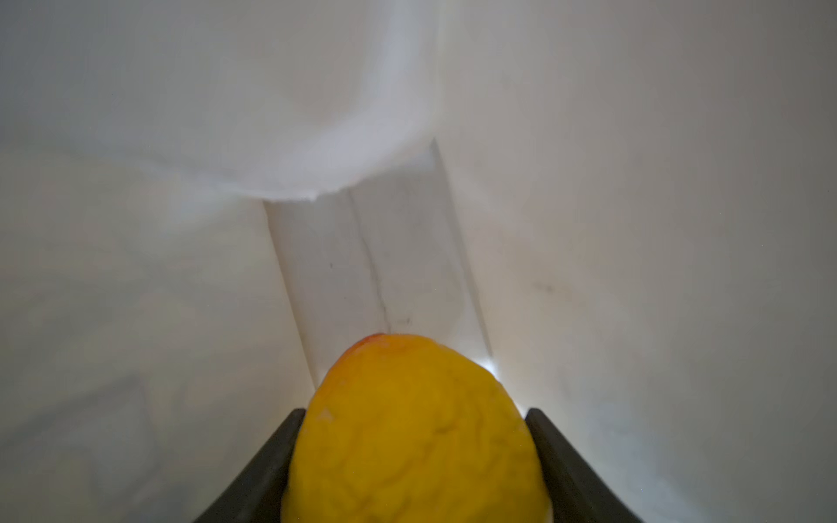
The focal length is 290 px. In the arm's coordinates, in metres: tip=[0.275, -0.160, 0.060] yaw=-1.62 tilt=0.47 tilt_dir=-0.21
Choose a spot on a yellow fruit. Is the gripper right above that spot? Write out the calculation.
Yellow fruit: at (408, 452)
Spot straight below the gripper: (404, 370)
Offset right in the picture ~ -0.004 m
Offset up in the picture ~ 0.013 m, ignoring height (the point only appears below the landing spot because of the viewpoint)
Picture right, in the arm's axes = (cos(yaw), sin(yaw)) = (cos(-1.62), sin(-1.62)) = (-0.049, -0.999)
Picture up, in the arm's axes = (-sin(yaw), cos(yaw)) = (0.999, -0.049)
Move = offset right * picture right + offset up * picture up = -0.004 * (-0.049, -0.999) + 0.013 * (0.999, -0.049) = (0.013, 0.003) m
Target = tip + move = (0.275, -0.160) + (0.013, 0.003) = (0.288, -0.157) m
Distance to move = sqrt(0.013**2 + 0.003**2) = 0.013 m
Lined up (within 0.02 m)? 0.013 < 0.02, so yes
